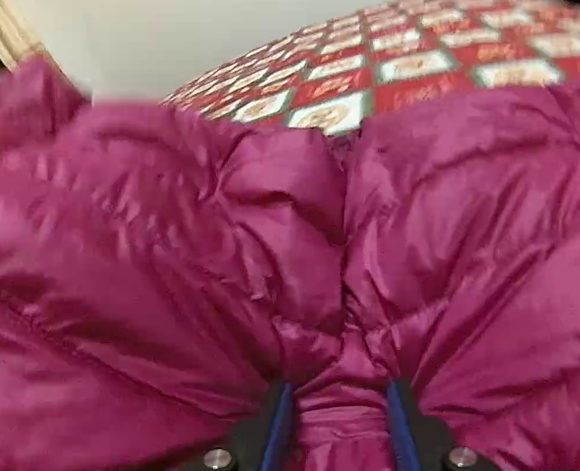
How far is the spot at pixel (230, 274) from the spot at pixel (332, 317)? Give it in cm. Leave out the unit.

4.2

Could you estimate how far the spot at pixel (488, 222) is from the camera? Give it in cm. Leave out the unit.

11.9

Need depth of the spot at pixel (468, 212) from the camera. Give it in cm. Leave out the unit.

12.3

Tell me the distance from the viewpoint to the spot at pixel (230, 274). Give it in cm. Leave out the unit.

13.7

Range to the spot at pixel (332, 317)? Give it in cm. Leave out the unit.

13.0

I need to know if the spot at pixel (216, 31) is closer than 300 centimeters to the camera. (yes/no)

yes

